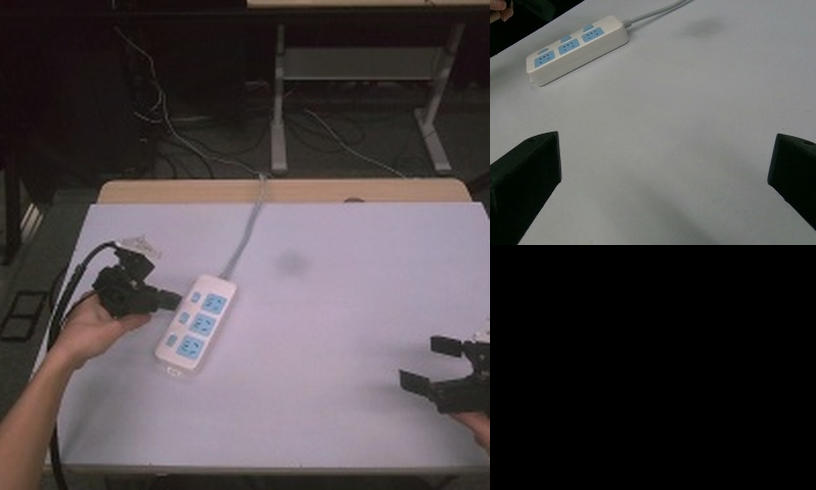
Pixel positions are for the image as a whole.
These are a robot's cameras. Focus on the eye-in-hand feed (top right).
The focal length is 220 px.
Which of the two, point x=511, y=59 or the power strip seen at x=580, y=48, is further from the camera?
point x=511, y=59
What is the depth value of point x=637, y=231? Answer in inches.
6.4 in
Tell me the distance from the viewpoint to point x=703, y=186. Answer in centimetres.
17.2 cm
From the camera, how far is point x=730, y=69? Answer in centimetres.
24.3 cm
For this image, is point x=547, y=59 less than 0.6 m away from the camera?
yep
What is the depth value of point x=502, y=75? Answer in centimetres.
40.1 cm
